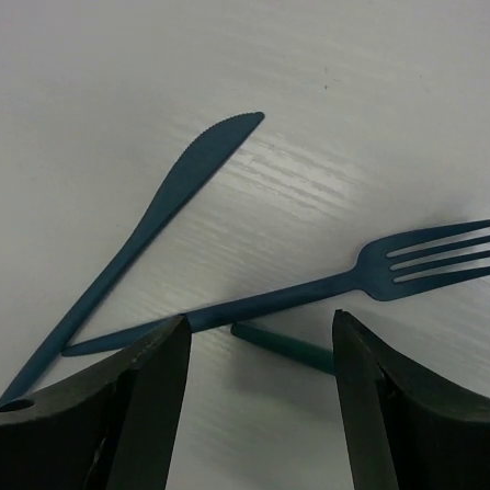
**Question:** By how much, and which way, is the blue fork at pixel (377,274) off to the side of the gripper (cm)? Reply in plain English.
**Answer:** Best guess: 4 centimetres to the right.

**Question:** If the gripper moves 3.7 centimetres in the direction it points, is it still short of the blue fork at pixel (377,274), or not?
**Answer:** no

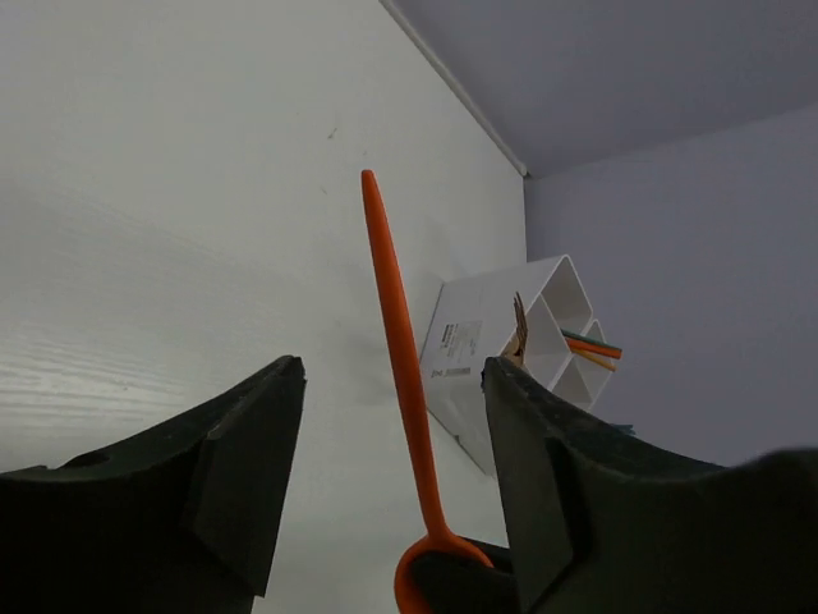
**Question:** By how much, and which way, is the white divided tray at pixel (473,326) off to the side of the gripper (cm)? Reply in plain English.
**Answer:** Best guess: 6 centimetres to the right.

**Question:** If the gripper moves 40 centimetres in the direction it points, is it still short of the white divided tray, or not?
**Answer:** no

